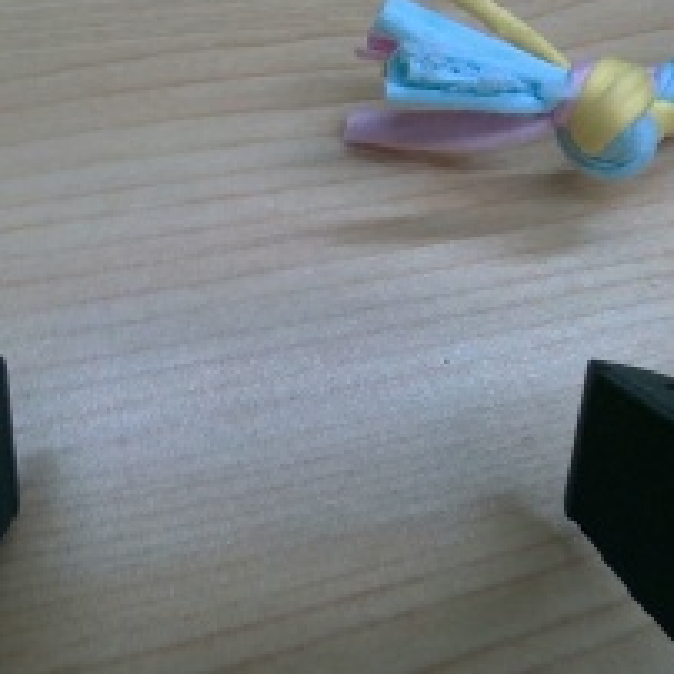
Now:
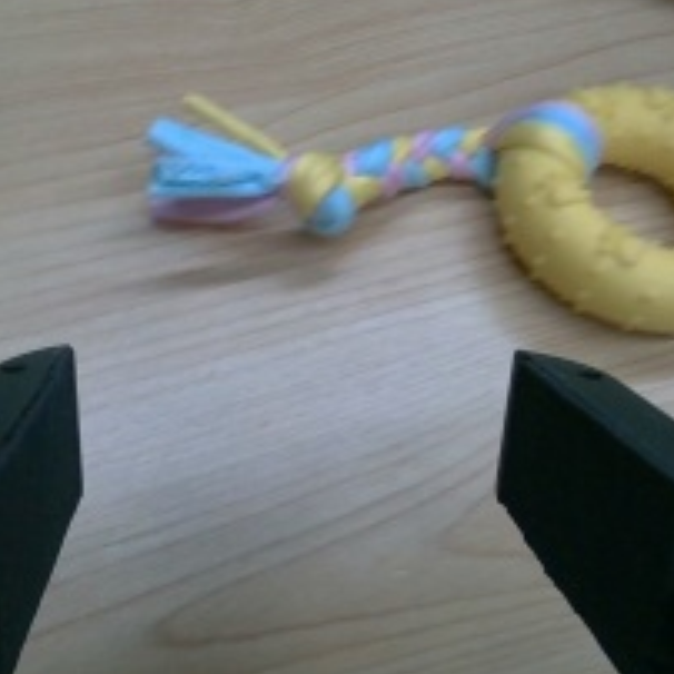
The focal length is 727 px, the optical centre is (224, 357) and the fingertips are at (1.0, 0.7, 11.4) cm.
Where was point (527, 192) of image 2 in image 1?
out of view
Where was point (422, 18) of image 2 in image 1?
out of view
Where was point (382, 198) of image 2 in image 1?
out of view
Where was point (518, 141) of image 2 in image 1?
out of view
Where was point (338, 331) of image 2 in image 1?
[615, 317]
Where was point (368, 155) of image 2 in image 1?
out of view
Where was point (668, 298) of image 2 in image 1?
out of view
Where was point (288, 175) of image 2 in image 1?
[580, 87]
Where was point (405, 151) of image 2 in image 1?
out of view
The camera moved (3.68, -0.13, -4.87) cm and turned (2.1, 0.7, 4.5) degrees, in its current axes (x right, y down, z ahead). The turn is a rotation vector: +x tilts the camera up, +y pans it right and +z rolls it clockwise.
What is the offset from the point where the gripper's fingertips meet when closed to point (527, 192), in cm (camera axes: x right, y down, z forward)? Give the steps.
In image 1: out of view, so can't triangulate
Depth ~ 16.7 cm
Right of the camera = (x - centre x) * depth / focal length = (527 - 224) * 16.7 / 727 = 7.0 cm
Down from the camera = (y - centre y) * depth / focal length = (192 - 357) * 16.7 / 727 = -3.8 cm
Offset = (right, down, depth) - fingertips = (7.0, -3.8, 16.7) - (1.0, 0.7, 11.4) = (6.0, -4.5, 5.3) cm
Is that point where the fingertips would close? no
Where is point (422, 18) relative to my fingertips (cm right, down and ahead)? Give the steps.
In image 1: out of view, so can't triangulate
Depth ~ 22.8 cm
Right of the camera = (x - centre x) * depth / focal length = (422 - 224) * 22.8 / 727 = 6.2 cm
Down from the camera = (y - centre y) * depth / focal length = (18 - 357) * 22.8 / 727 = -10.6 cm
Offset = (right, down, depth) - fingertips = (6.2, -10.6, 22.8) - (1.0, 0.7, 11.4) = (5.2, -11.3, 11.4) cm
Is that point where the fingertips would close? no
